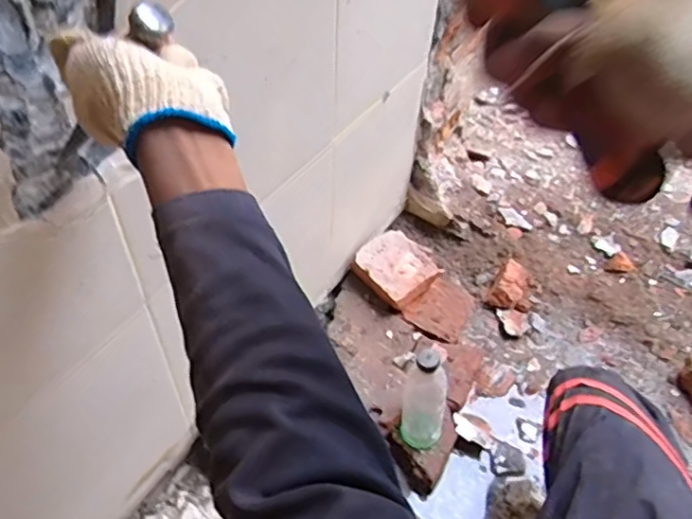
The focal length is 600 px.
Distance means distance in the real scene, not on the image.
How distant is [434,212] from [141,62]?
851mm

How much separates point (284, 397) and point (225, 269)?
0.236 ft

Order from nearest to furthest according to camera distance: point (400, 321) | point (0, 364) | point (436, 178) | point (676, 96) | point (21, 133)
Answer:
point (676, 96), point (21, 133), point (0, 364), point (400, 321), point (436, 178)

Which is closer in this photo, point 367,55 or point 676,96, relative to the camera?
point 676,96

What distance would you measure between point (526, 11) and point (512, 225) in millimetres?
936

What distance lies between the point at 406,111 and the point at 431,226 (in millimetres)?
254

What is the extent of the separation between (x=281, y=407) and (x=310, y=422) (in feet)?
0.054

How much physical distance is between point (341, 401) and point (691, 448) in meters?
0.818

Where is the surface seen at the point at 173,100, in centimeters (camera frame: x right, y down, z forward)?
(-9.4, -8.6, 32.2)

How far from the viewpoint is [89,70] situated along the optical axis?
1.101 feet

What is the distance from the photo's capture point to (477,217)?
113.3 cm

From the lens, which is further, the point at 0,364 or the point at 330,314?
the point at 330,314

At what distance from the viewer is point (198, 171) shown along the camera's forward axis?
1.066 ft

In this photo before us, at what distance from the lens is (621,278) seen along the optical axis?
1084 millimetres

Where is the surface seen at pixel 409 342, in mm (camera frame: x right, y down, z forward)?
(104, 135, 978)

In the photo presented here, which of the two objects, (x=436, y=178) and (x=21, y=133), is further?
(x=436, y=178)

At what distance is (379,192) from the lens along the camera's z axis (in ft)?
3.471

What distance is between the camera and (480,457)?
0.891 meters

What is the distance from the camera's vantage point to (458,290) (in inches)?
41.75

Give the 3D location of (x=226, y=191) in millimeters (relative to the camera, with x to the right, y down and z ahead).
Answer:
(-65, -37, 325)

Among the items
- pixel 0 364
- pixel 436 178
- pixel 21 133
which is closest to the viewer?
pixel 21 133

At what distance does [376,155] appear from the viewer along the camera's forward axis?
1.004 meters

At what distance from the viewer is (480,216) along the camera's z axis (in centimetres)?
113.7
